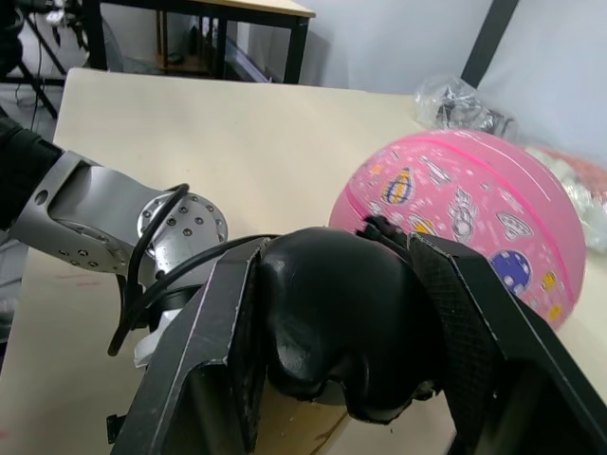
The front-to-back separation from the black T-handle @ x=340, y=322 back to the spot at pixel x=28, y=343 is 0.172 m.
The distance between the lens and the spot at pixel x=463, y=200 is 0.212 m.
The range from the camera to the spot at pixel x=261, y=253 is 0.085 m.
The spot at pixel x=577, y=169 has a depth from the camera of 0.532 m.
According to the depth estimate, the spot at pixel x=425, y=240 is 0.087 m from the camera.
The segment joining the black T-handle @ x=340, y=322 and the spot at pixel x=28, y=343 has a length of 0.261 m.
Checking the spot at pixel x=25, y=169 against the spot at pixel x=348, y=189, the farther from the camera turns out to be the spot at pixel x=348, y=189.
